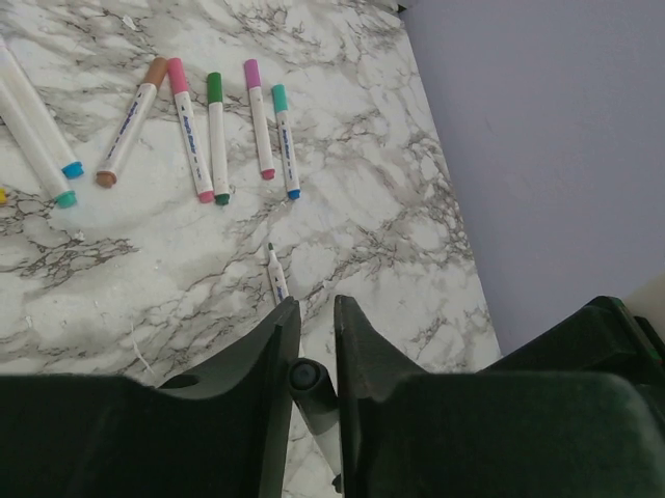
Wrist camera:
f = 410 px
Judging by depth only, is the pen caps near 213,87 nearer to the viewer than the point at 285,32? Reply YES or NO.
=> YES
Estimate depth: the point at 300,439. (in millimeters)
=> 354
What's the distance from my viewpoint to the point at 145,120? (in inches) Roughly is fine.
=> 12
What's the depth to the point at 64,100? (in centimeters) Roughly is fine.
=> 27
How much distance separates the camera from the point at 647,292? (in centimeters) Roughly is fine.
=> 16
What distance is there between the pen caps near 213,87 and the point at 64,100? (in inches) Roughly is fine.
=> 5
